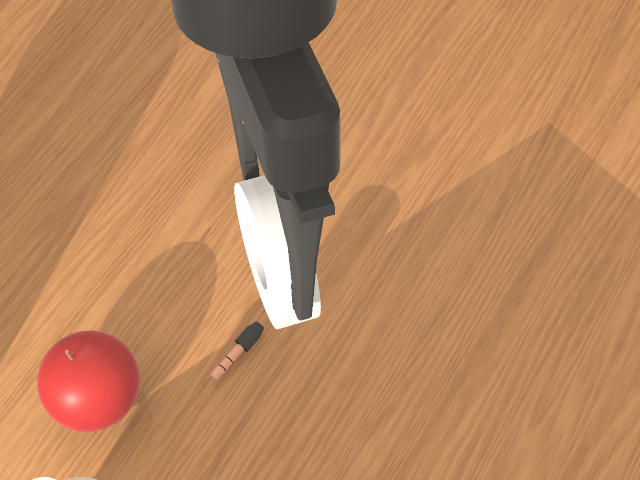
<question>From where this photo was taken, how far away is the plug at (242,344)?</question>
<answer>approximately 74.7 cm</answer>
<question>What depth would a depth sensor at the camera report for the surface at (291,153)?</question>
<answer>approximately 34.7 cm</answer>
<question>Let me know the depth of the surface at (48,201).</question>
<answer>approximately 86.8 cm</answer>
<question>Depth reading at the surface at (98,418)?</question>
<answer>approximately 70.4 cm</answer>
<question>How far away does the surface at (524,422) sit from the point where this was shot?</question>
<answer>approximately 69.0 cm</answer>
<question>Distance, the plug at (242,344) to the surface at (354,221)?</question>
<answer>approximately 13.0 cm</answer>
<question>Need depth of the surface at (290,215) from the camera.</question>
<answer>approximately 38.3 cm</answer>
